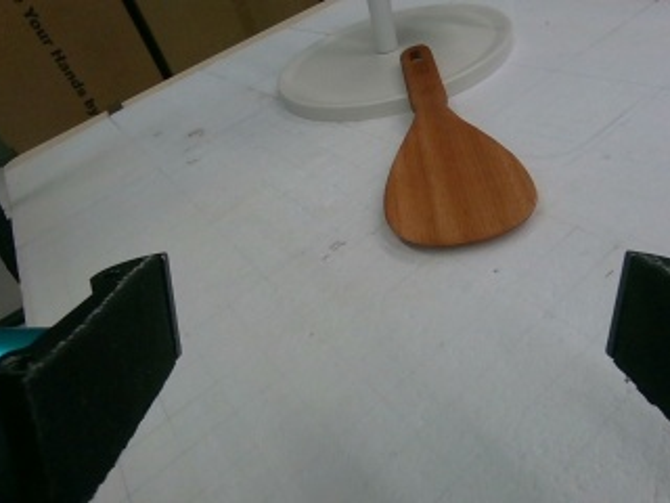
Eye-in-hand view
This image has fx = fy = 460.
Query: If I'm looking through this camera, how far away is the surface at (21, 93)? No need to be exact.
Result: 166 cm
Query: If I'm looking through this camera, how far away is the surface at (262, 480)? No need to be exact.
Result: 16 cm
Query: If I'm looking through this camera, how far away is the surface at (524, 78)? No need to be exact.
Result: 32 cm
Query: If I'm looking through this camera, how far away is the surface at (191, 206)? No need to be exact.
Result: 32 cm
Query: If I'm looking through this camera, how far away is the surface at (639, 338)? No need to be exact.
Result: 8 cm
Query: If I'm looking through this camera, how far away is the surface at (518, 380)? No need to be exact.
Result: 16 cm
